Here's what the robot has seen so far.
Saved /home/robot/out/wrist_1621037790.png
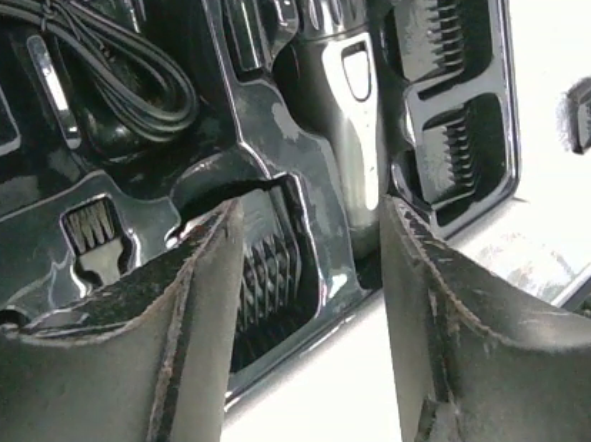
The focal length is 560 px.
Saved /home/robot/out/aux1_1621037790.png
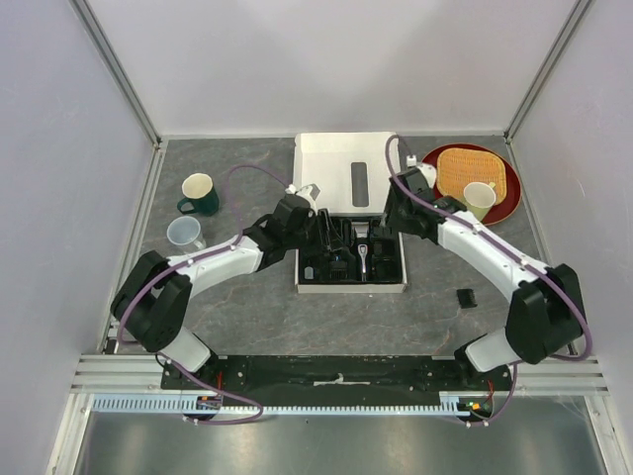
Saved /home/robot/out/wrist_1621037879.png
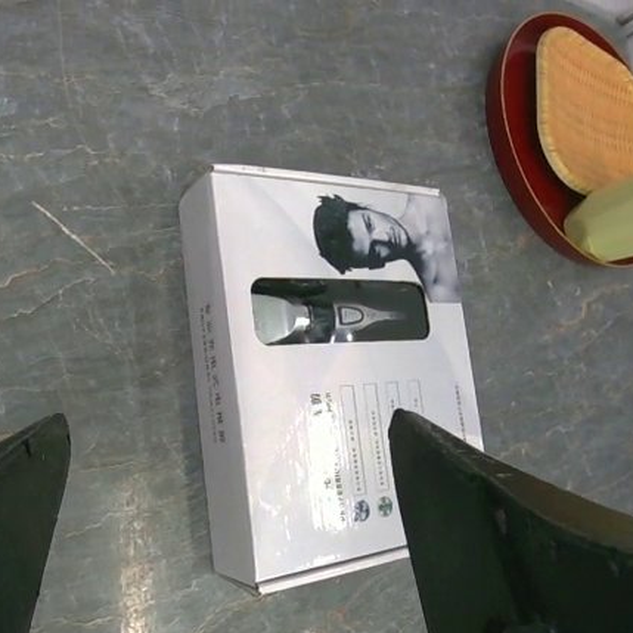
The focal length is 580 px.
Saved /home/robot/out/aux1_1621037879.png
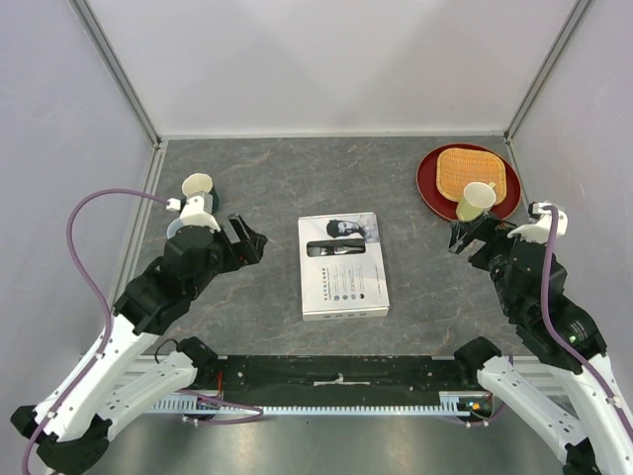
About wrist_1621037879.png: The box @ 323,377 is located 24.3cm from the end effector's fingertips.
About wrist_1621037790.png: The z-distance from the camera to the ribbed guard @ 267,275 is 20.3cm.
